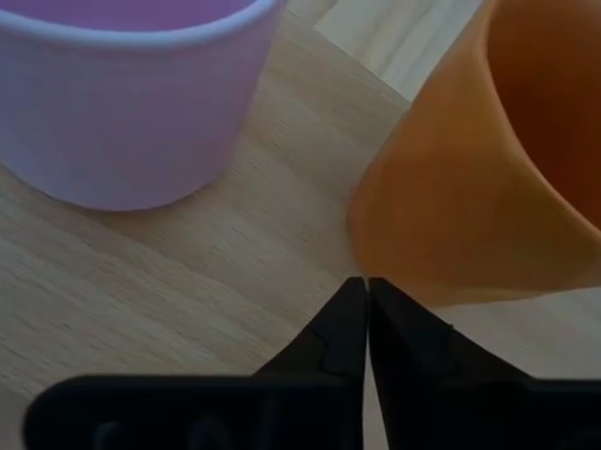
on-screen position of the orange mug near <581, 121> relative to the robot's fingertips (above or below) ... above
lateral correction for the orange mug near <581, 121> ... right
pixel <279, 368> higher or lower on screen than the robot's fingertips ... lower
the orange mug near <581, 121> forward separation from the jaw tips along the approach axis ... 50 millimeters
